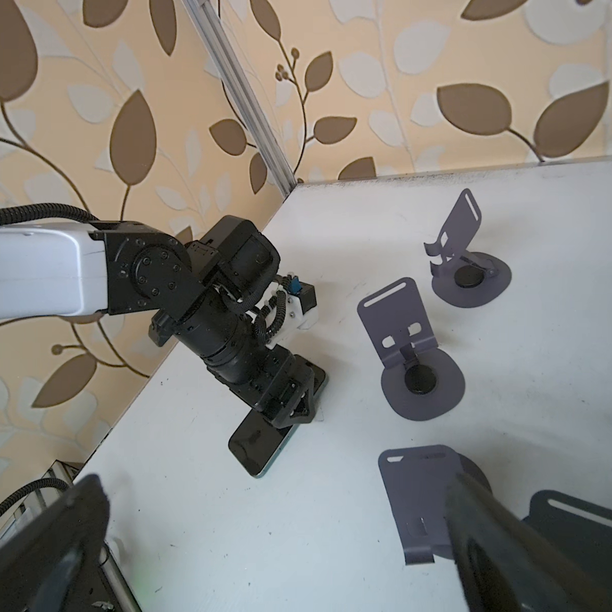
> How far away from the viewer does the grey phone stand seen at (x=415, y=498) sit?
About 261 millimeters
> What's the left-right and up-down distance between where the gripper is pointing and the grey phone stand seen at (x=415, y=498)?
107 millimeters to the right, 158 millimeters down
